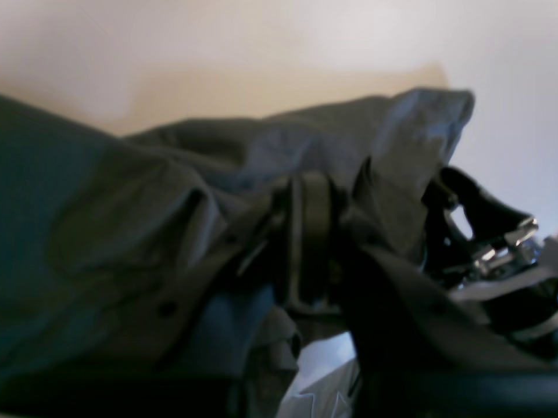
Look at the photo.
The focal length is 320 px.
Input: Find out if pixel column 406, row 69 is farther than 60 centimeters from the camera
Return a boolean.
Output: false
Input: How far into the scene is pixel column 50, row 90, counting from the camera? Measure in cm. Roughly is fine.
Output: Roughly 15 centimeters.
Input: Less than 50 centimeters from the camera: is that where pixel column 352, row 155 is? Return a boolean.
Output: true
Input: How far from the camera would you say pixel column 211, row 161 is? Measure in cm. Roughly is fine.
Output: Roughly 18 centimeters.
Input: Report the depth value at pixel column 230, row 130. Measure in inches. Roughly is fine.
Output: I'd say 7 inches.
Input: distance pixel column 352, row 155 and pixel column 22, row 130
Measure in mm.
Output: Best guess: 190 millimeters.
